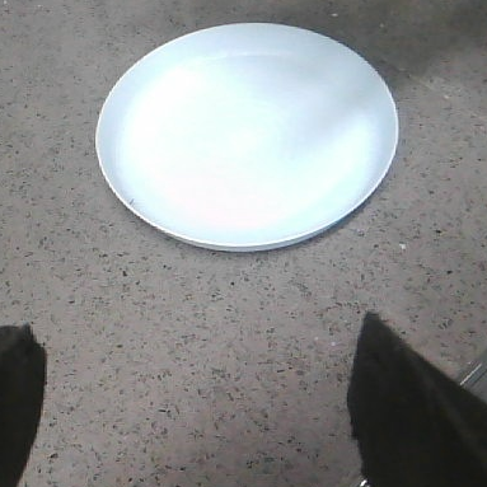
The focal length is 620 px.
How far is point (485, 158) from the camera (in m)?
0.375
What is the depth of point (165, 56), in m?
0.432
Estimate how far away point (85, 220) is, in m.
0.377
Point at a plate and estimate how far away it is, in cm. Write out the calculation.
Location: (244, 135)
Opposite edges: (96, 137), (397, 137)
Size in pixels = 397 - 96 = 301 px
True size: about 18.3 cm
Depth = focal length * true size / size in pixels = 620 * 18.3 / 301 = 37.7 cm
